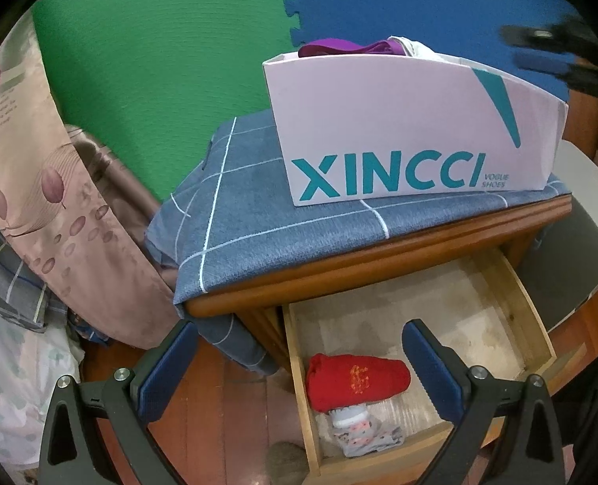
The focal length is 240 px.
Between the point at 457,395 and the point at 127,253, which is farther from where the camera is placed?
the point at 127,253

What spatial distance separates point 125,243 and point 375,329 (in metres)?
0.53

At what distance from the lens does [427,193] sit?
0.18 m

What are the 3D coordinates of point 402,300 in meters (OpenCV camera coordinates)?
(0.163, 0.091, 0.351)

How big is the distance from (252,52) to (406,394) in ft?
2.13

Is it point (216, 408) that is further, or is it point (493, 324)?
point (216, 408)

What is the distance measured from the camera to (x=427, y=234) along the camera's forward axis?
154mm

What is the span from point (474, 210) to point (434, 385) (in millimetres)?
144

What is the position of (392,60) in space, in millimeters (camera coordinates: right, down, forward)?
(54, -108, 106)

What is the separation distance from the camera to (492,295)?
31.3cm

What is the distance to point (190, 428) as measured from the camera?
45.1 cm

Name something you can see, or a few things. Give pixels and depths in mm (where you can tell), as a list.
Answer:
- floral curtain (45, 188)
- red rolled garment (357, 381): 229 mm
- small patterned garment (361, 436): 202 mm
- wooden drawer (527, 310)
- blue checked cloth (243, 227): 183 mm
- box (401, 140): 149 mm

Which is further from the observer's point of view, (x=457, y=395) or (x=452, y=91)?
(x=452, y=91)

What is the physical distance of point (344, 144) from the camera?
15.4 cm

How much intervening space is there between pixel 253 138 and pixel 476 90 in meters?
0.28

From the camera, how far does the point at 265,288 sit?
159 mm

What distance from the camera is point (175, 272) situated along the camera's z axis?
49.3 centimetres

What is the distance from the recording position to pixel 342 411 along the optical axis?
0.23m
